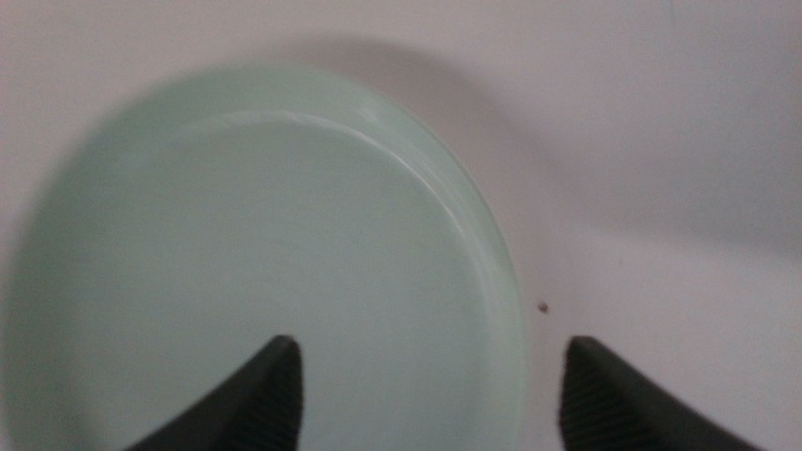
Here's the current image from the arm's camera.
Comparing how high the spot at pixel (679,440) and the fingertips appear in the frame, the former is lower.
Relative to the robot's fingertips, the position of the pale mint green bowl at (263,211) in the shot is higher.
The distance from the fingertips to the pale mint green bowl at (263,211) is 10.6 centimeters.
